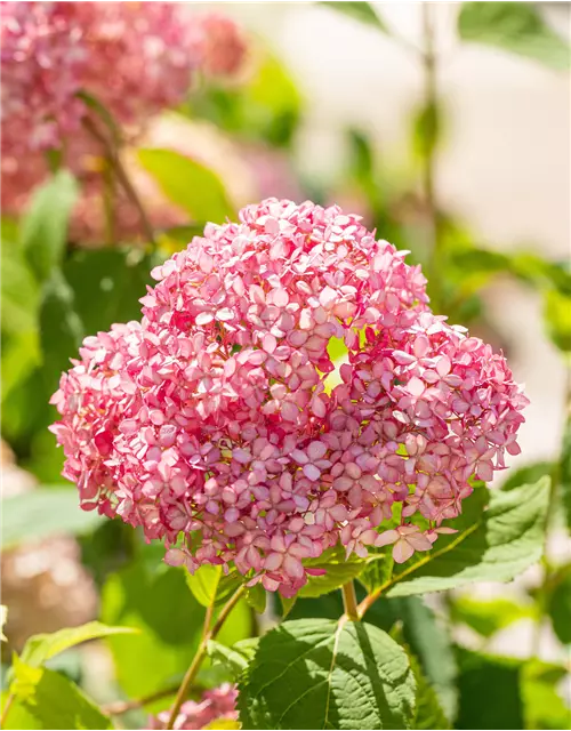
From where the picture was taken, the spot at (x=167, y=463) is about 0.49 m away.
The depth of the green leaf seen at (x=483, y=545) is 0.56 m.
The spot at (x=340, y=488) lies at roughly 0.49 m from the camera.
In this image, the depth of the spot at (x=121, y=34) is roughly 0.75 m.
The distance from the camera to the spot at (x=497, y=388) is 0.51 m.
